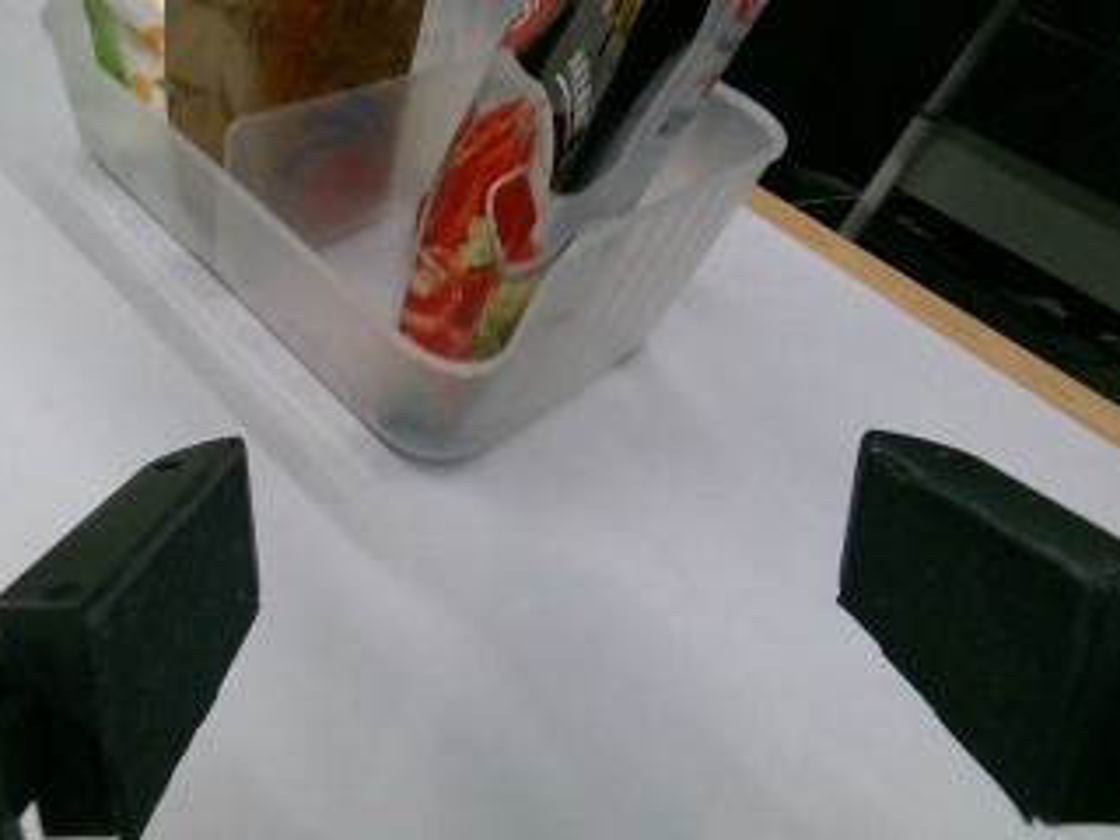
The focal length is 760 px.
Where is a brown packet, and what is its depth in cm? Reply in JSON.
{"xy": [260, 54], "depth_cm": 21.6}
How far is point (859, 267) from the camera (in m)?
0.426
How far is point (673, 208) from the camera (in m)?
0.201
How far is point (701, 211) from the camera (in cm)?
22.1
